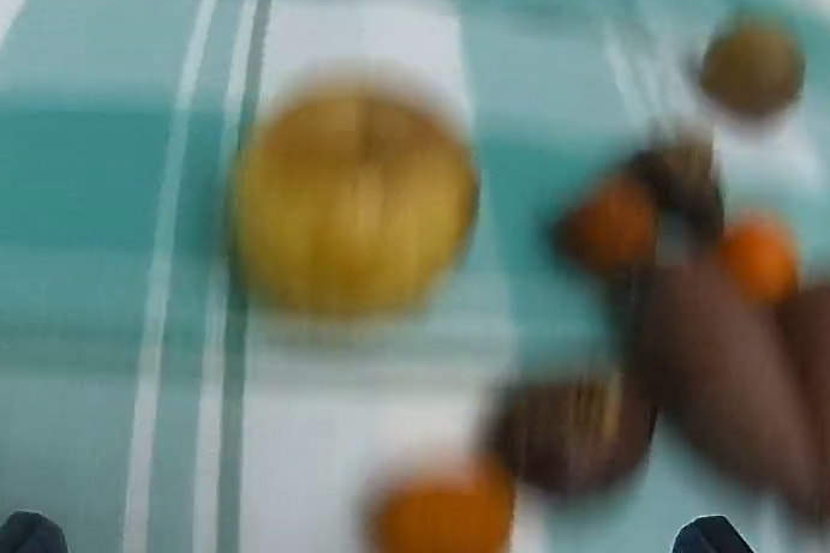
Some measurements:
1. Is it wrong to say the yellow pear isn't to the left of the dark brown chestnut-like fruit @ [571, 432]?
Yes.
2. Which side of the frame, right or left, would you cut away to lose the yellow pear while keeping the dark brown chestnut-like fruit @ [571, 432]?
Left.
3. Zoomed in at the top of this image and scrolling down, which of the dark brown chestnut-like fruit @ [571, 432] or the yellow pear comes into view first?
The yellow pear.
